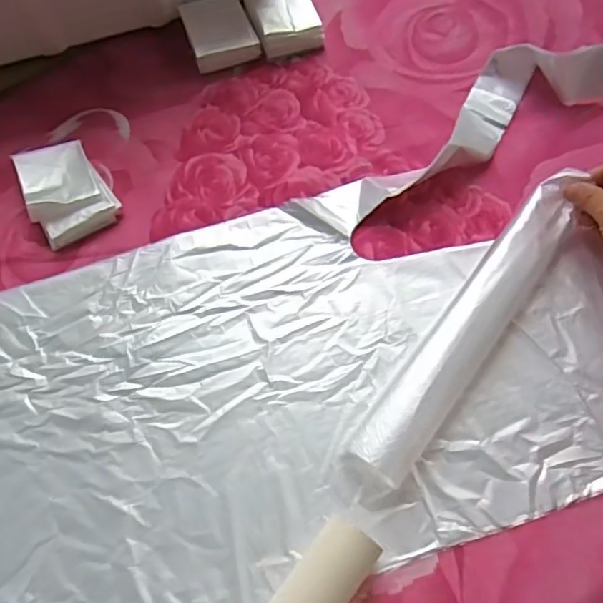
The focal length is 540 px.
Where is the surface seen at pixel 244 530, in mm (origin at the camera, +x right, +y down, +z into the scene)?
(-41, 164, 383)

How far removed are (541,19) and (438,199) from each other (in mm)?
248

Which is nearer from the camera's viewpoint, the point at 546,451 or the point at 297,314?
the point at 546,451

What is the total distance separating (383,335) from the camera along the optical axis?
440 millimetres

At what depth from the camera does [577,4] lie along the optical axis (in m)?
0.586

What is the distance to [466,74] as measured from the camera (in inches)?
21.83

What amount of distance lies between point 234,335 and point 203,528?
0.492ft

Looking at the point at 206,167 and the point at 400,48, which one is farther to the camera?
the point at 400,48

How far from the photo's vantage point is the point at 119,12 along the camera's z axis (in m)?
0.582

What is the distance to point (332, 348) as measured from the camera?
0.440 m

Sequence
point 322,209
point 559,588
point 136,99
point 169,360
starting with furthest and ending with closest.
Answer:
point 136,99
point 322,209
point 169,360
point 559,588

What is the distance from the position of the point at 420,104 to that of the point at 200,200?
0.770ft

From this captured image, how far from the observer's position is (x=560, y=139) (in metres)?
0.521

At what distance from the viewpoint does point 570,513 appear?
1.238 feet

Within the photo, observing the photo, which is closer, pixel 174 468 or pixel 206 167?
pixel 174 468

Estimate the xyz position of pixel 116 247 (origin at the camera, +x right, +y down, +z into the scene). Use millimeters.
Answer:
(-167, -48, 489)

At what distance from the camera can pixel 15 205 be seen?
50.9 cm

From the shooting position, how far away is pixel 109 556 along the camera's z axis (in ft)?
1.236

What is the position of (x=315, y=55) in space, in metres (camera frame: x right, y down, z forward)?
(0.015, -0.257, 0.581)

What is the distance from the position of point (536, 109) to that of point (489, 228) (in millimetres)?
143

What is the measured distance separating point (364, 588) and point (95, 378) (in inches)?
10.20

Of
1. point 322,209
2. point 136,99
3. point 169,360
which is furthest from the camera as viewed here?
point 136,99

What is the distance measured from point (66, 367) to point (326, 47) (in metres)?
0.414
